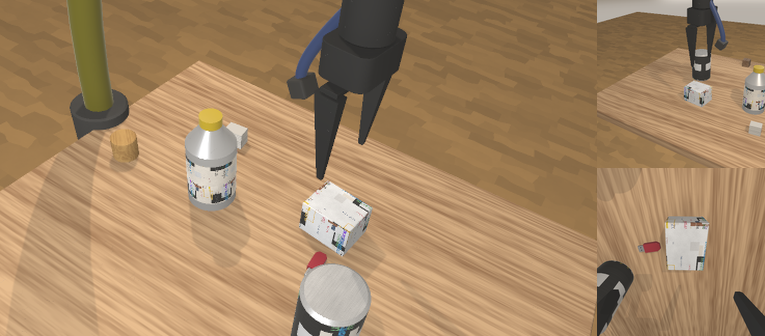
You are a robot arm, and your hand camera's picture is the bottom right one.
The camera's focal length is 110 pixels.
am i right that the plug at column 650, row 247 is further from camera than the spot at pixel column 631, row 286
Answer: no
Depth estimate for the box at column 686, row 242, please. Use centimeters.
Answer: Around 15.7 centimeters.
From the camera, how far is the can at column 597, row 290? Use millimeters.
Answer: I'd estimate 161 millimeters.
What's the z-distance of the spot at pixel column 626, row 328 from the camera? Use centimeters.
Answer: Roughly 34.1 centimeters from the viewpoint.
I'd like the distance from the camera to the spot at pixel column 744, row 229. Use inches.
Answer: 8.0 inches from the camera.
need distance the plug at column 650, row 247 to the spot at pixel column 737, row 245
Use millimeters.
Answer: approx 167 millimeters
